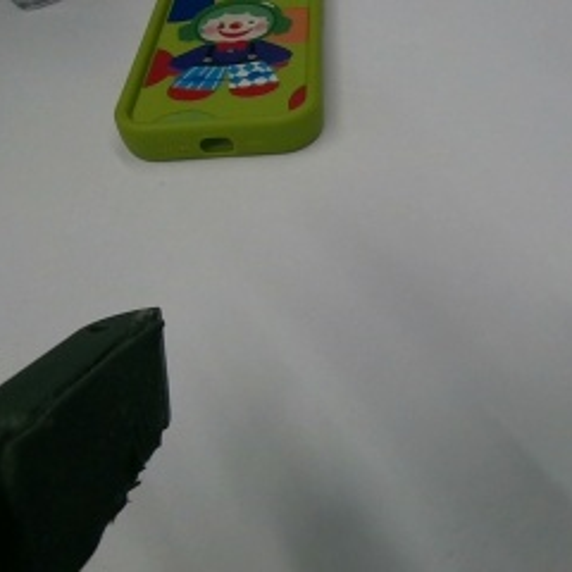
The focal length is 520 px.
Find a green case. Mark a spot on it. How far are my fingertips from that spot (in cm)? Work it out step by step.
Where the fingertips would meet: at (407, 316), depth ≈ 11.2 cm
Green case: at (220, 94), depth ≈ 19.5 cm
Forward = object depth - fingertip depth = 19.5 - 11.2 = 8.3 cm
Right of the fingertips ≈ -6.4 cm
Down from the fingertips ≈ -7.9 cm
Straight-line distance = sqrt(forward^2 + right^2 + down^2) = sqrt(8.3^2 + (-6.4)^2 + (-7.9)^2) = 13.1 cm
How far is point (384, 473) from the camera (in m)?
0.124
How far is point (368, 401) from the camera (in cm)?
13.4
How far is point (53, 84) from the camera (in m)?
0.224
